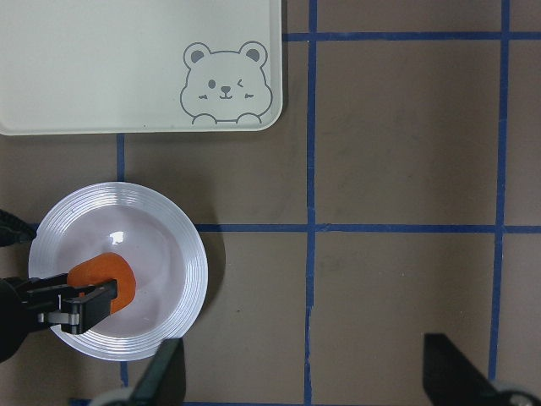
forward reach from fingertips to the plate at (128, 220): 333 mm.
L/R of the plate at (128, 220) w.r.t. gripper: Left.
